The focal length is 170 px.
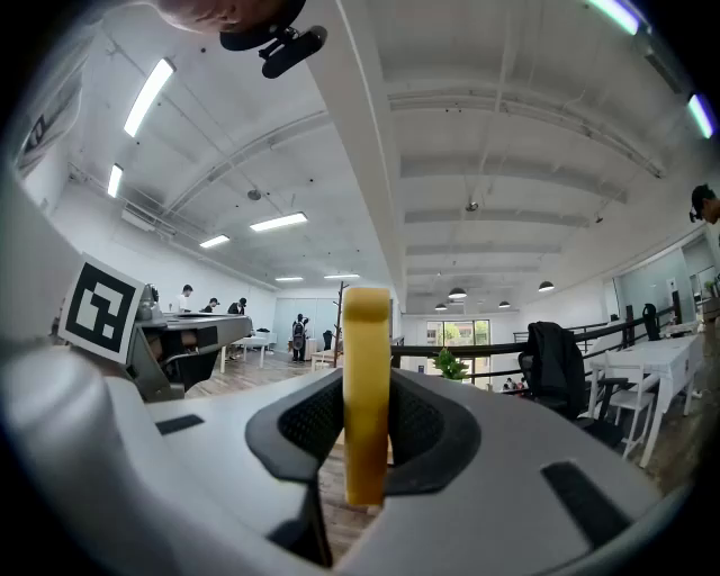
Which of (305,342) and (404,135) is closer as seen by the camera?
(404,135)

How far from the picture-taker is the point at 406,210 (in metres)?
3.74

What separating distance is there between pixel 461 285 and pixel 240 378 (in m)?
7.93

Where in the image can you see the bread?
(366, 394)

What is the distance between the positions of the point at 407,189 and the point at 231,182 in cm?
368.2

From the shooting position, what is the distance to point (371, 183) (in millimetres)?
1177

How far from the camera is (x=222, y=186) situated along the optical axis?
274.6 centimetres

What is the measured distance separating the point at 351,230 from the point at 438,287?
4.63 metres

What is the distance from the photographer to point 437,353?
4.271 feet

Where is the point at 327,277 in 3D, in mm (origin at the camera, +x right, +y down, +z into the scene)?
(-1336, -356, 6295)

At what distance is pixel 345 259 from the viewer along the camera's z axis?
245.95 inches

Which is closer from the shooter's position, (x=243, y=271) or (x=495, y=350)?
(x=495, y=350)

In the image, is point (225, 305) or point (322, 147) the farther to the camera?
point (225, 305)

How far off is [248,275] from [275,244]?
184.0 centimetres

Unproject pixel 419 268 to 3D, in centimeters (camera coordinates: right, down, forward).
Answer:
(212.6, -71.0, 635.0)

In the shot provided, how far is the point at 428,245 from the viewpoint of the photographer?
508.8 cm

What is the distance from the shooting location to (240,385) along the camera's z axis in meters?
2.44

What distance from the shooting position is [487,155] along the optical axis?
6.452 feet
